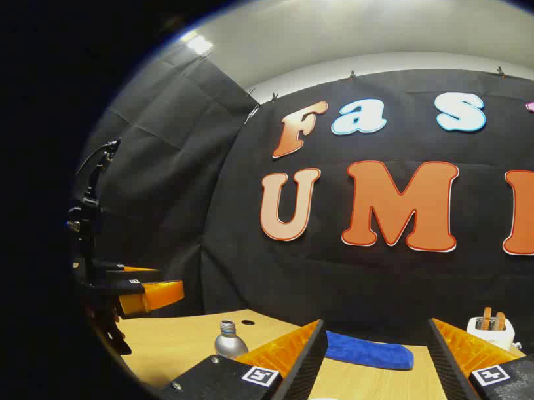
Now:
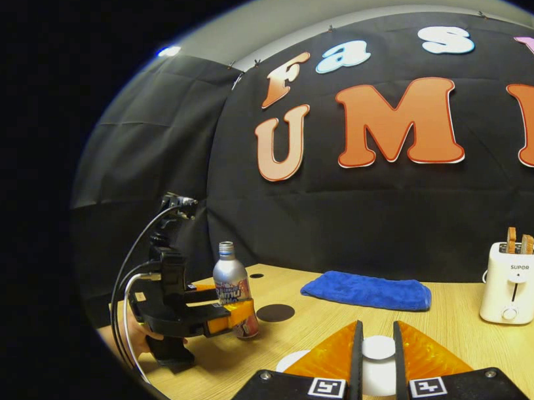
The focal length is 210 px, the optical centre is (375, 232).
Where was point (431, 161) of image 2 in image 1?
[425, 249]
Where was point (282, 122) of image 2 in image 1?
[291, 181]
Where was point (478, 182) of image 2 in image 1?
[464, 267]
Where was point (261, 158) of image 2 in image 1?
[265, 213]
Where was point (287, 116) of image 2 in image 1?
[297, 176]
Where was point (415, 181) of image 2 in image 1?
[409, 263]
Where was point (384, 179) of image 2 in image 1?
[382, 259]
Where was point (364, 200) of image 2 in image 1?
[361, 274]
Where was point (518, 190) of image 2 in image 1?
[498, 274]
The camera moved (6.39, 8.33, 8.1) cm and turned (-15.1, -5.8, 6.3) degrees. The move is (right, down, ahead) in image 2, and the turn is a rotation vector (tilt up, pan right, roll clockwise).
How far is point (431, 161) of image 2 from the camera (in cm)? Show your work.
In image 1: (425, 249)
Lens distortion: too large to triangulate
Estimated depth ≈ 52.9 cm
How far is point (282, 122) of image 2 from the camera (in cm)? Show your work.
In image 1: (291, 181)
Lens distortion: too large to triangulate
Estimated depth ≈ 68.6 cm
